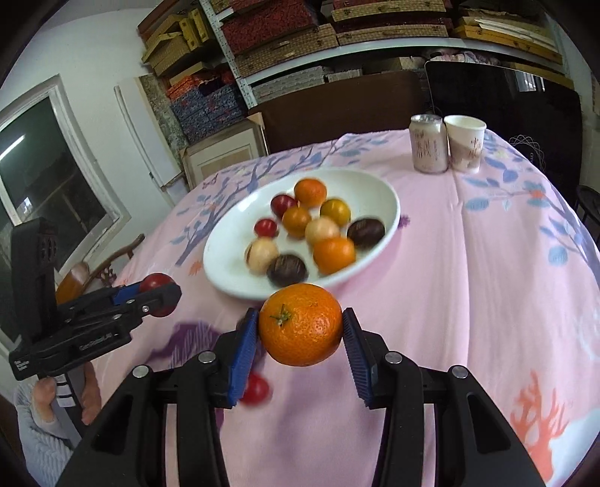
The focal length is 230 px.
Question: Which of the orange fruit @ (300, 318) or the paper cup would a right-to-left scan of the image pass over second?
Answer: the orange fruit

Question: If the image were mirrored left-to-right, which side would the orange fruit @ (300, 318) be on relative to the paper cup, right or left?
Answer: right

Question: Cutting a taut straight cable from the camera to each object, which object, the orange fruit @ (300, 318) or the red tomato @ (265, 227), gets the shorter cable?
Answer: the orange fruit

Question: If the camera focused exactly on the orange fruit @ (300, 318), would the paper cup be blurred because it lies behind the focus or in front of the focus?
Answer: behind the focus

